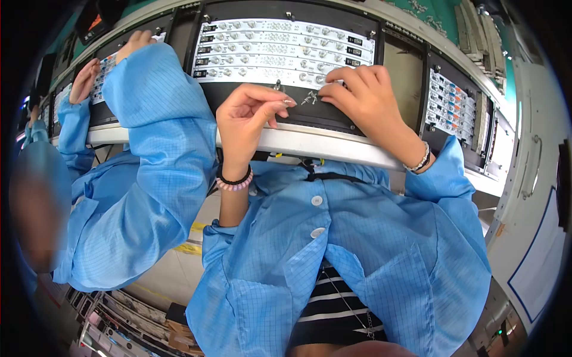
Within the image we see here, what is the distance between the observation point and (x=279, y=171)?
17.86 inches

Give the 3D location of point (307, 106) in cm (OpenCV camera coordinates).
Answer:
(2.1, -12.0, 26.0)

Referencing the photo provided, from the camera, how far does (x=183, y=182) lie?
0.23 metres

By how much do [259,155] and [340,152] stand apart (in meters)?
0.26

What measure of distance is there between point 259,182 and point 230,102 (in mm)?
348

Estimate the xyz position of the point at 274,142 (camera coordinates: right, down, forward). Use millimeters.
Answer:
(-29, -65, 274)

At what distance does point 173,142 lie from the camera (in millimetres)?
201

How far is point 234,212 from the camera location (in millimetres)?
319

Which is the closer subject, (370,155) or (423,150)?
(423,150)

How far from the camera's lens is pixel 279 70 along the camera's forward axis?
0.24 metres

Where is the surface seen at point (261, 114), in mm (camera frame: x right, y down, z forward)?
(-36, -80, 194)

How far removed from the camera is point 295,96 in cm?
25.4

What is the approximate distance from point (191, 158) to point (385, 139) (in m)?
0.27

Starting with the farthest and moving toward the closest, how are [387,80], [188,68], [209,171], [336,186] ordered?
[336,186] > [209,171] > [188,68] > [387,80]

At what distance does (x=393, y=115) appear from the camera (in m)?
0.19

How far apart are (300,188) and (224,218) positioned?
0.16m

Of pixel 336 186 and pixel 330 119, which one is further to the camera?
pixel 336 186

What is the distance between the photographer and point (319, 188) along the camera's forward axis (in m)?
0.33

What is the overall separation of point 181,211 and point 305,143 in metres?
0.21

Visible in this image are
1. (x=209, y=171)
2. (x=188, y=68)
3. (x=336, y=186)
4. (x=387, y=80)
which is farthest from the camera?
(x=336, y=186)

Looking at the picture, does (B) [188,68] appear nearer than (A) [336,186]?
Yes

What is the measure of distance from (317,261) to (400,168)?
0.789ft

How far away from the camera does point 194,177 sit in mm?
244
